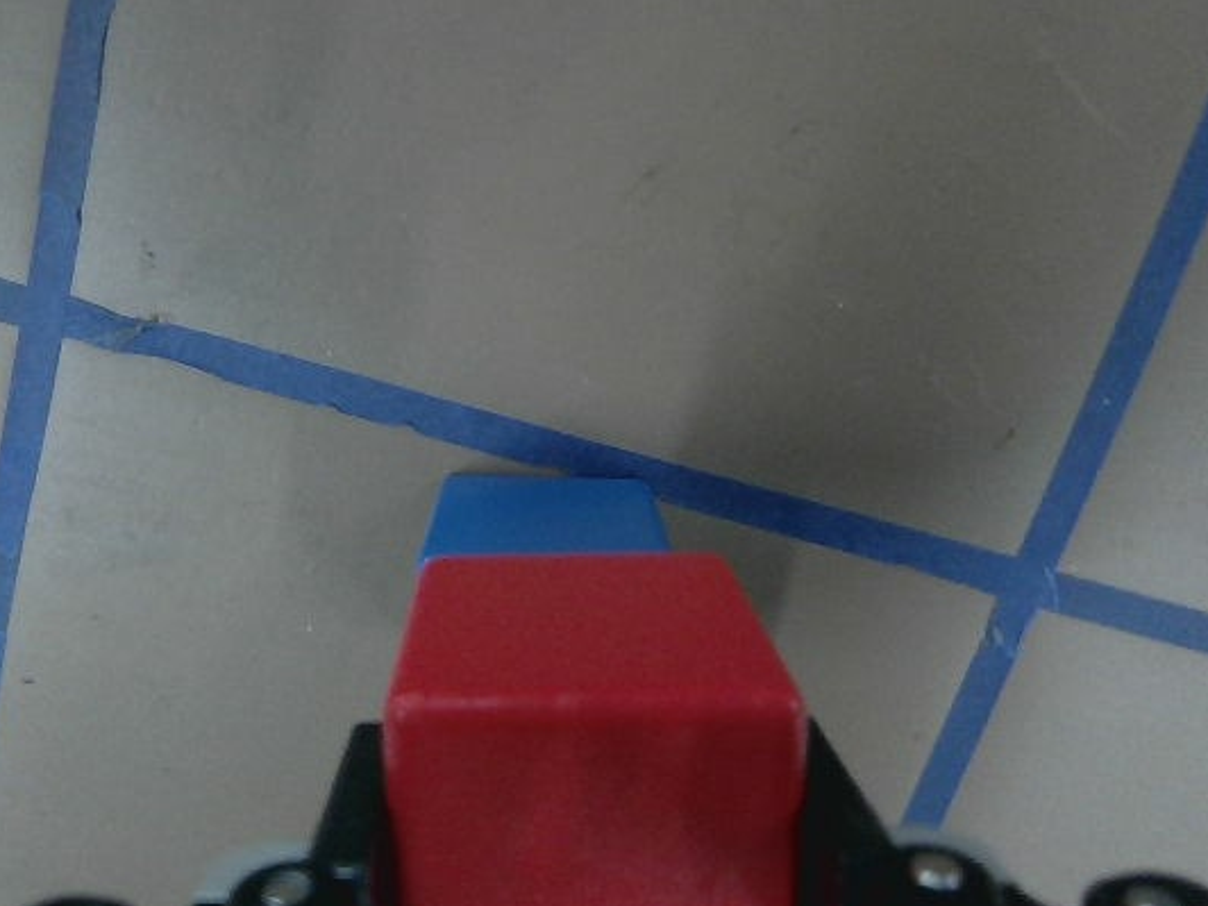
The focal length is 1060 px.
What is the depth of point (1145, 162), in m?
0.226
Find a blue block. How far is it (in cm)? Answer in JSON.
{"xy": [539, 523], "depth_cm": 21.8}
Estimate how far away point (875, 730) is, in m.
0.261
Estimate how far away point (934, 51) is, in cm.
22.1
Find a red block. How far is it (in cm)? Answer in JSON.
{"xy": [591, 748], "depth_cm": 12.8}
